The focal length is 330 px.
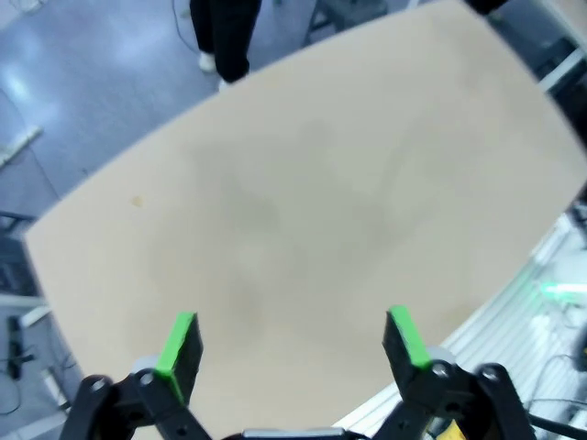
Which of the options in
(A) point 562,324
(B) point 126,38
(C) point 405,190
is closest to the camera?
(C) point 405,190

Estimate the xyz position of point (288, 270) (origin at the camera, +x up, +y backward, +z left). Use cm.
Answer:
(-7.0, -52.5, 0.7)

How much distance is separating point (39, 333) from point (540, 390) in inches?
81.07

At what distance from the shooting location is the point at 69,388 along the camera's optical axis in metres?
1.247

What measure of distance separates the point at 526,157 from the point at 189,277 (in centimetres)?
72.2

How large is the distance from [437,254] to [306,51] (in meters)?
0.468

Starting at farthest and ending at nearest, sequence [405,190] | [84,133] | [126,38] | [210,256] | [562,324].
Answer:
[126,38] → [84,133] → [562,324] → [405,190] → [210,256]

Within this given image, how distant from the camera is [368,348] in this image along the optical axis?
504mm

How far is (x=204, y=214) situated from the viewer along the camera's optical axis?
1.768 ft

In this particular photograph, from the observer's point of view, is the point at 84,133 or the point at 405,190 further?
the point at 84,133

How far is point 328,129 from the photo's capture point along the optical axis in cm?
57.8

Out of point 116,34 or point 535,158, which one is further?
point 116,34

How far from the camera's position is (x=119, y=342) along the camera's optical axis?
0.488 meters

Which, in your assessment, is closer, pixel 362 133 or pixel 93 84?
pixel 362 133

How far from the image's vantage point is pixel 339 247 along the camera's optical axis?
53.6 cm

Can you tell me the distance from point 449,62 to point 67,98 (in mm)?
1989

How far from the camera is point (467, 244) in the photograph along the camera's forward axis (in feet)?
1.791

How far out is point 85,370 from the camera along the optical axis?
472 millimetres

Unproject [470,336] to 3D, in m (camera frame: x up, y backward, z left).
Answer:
(-0.247, -0.647, -0.400)

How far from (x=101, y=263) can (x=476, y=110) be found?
796 mm

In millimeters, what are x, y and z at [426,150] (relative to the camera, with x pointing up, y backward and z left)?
(142, -579, -249)

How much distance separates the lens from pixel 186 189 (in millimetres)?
546

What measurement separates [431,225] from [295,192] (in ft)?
0.801
